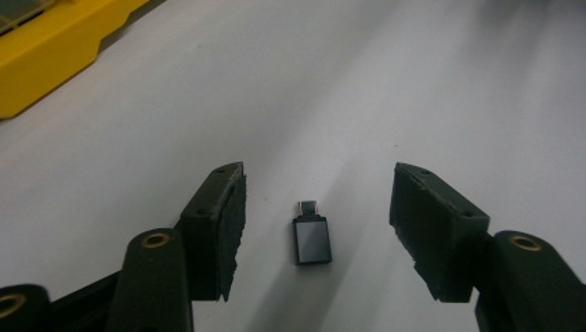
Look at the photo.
Which one is more distant from the lens: the spot at pixel (297,168) or the spot at pixel (151,240)? -> The spot at pixel (297,168).
The spot at pixel (469,155): how much farther than the spot at pixel (237,278)? -> 40 mm.
How far is the spot at pixel (237,278) to the spot at pixel (297,168)? -> 58 mm.
Please tell me the depth of the spot at pixel (267,252) as seen from the camera. -> 126 mm.
If I'm looking through this camera, how far away is the spot at pixel (585,194)? -> 153 mm.
How far apart, point to point, are the spot at pixel (267,252) and the spot at pixel (469,155)? -> 118 mm.
At what distance from the camera does the spot at pixel (102,302) appear? -> 61 mm.
